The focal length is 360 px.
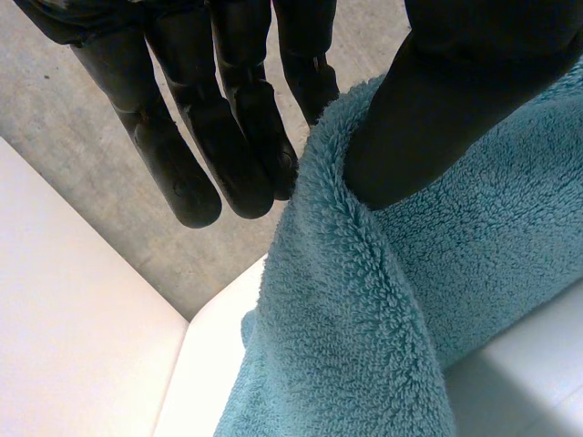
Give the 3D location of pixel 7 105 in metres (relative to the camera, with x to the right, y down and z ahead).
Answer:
(-0.468, -0.192, 0.583)

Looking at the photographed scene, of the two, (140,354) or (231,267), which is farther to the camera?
(231,267)

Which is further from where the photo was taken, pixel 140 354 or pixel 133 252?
pixel 133 252

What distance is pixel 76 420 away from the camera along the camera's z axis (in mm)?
374

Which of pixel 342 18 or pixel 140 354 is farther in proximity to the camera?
pixel 342 18

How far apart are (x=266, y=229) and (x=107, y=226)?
28.6 centimetres

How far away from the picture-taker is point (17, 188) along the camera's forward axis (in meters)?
0.539

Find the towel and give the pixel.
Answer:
(364, 345)

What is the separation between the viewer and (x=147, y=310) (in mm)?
598

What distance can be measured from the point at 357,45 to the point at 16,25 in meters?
0.557

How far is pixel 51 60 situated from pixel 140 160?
207 mm

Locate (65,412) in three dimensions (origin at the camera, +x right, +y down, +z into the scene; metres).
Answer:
(-0.237, 0.200, 0.370)

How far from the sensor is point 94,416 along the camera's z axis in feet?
1.281

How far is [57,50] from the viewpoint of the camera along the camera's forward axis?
1.891 ft

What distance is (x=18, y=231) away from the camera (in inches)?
19.08

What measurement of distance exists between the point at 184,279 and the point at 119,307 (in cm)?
14.5

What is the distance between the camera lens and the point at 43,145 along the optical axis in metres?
0.601

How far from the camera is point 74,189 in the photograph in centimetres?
62.2
